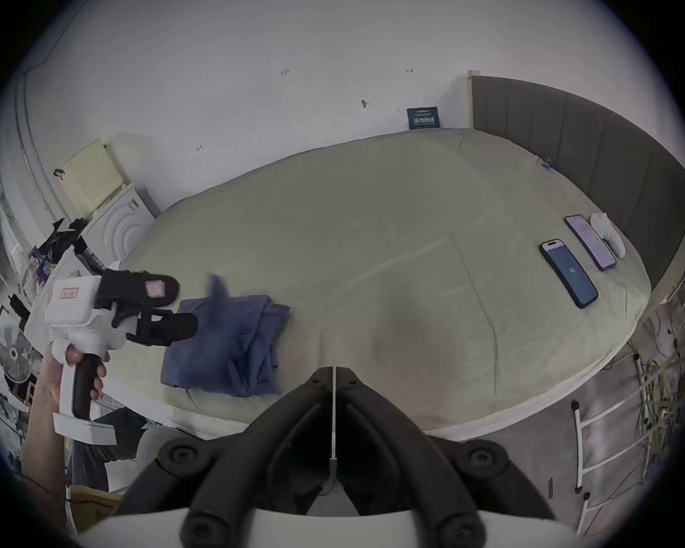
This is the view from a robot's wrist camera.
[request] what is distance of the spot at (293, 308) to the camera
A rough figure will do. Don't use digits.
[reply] Thirty-four centimetres.
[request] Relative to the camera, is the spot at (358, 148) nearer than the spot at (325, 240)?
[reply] Nope.
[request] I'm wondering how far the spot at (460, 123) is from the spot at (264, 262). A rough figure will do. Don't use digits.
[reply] One hundred twenty-six centimetres.
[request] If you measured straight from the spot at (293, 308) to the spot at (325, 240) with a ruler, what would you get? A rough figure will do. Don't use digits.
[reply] Seventeen centimetres.
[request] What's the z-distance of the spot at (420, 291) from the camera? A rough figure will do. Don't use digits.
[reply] Thirty-one centimetres.
